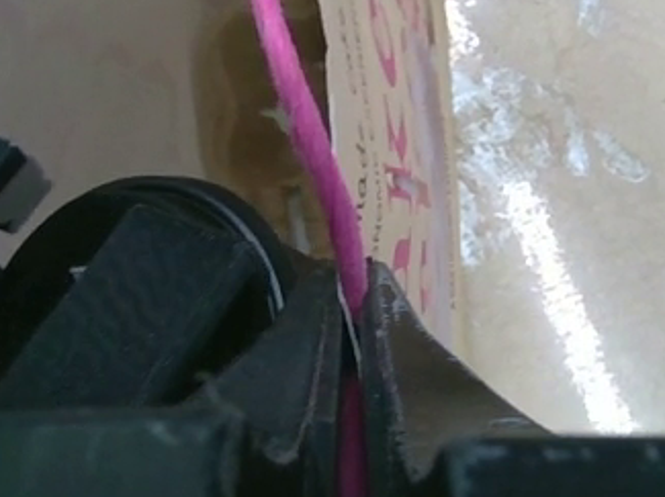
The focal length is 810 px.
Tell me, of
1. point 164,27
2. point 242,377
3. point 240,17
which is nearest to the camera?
point 242,377

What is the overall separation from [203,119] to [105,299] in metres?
0.261

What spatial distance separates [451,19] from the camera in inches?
15.47

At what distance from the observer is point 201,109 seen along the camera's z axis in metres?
0.361

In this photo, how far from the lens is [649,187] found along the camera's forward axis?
1.245ft

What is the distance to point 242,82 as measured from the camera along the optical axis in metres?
0.377

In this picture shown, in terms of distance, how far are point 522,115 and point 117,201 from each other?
25.0 cm

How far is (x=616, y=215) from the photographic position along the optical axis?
38.2 centimetres

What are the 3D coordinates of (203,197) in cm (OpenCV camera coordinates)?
(-3.1, -1.2, 19.4)

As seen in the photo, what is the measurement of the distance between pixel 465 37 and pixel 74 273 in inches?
10.25

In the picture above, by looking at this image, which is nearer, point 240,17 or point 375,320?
point 375,320

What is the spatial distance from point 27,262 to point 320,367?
0.127 metres

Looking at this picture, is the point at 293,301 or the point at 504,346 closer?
the point at 293,301

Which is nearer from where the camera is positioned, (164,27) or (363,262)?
(363,262)

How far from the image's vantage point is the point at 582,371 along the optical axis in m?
0.385

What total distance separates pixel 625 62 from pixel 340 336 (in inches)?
12.72

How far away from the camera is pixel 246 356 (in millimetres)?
98

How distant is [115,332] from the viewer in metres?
0.109

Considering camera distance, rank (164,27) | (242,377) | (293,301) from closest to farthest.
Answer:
1. (242,377)
2. (293,301)
3. (164,27)

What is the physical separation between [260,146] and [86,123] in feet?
0.355

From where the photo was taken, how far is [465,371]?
9.3cm

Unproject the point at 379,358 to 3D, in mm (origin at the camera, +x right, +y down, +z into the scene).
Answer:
(6, 13, 97)

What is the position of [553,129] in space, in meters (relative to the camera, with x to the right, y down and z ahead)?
(0.108, -0.058, 0.386)
